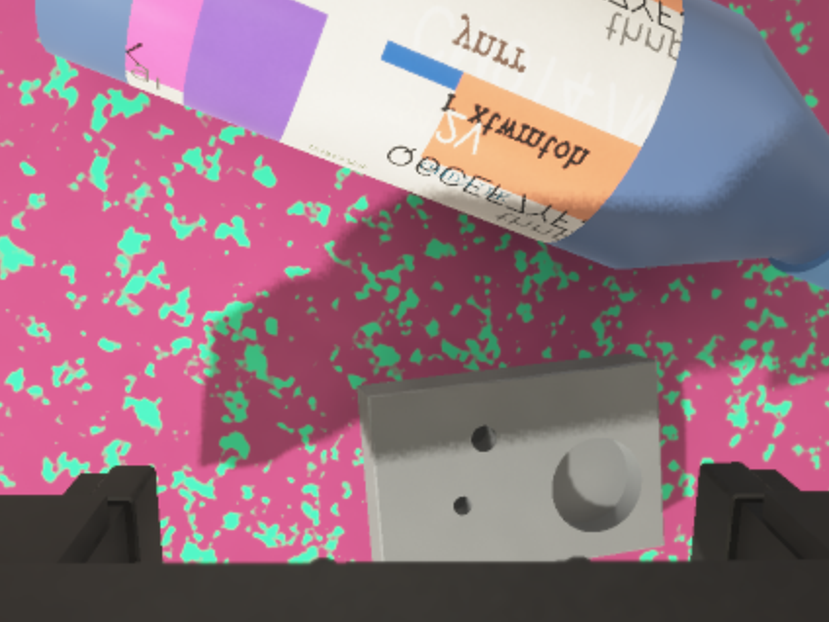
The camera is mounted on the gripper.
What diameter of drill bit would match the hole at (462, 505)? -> ~4 mm
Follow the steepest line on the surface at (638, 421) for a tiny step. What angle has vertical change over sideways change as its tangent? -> ~0°
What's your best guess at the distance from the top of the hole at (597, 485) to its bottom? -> ~7 mm
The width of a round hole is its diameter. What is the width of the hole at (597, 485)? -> ~23 mm
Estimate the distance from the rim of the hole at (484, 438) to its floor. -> ~8 mm
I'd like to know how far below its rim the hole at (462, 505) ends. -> ~5 mm
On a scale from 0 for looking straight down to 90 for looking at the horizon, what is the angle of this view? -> ~15°
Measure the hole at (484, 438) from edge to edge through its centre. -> ~6 mm
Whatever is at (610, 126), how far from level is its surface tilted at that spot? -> ~18°
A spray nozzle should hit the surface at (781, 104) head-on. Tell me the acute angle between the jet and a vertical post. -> ~29°
